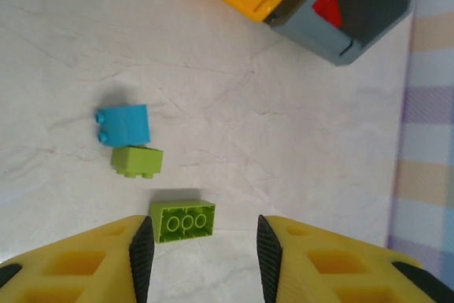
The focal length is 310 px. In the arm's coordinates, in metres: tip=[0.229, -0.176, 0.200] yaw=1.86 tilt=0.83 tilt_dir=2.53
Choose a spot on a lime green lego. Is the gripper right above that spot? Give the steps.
Lime green lego: at (184, 219)
Where the gripper would land: (46, 166)
Gap right in the image ≈ 0.119 m
Gap up in the image ≈ -0.063 m
Image right, in the arm's axes = (cos(yaw), sin(yaw)) = (cos(1.86), sin(1.86)) = (-0.285, 0.958)
Image up, in the arm's axes = (-sin(yaw), cos(yaw)) = (-0.958, -0.285)
Move = gap right · image right + gap up · image up = 0.119 · (-0.285, 0.958) + (-0.063) · (-0.958, -0.285) = (0.026, 0.132) m
Target = tip + move = (0.229, -0.176) + (0.026, 0.132) = (0.255, -0.044) m
Length of the move = √(0.026² + 0.132²) = 0.135 m
Lined up (within 0.02 m)? 0.135 ≥ 0.02, so no
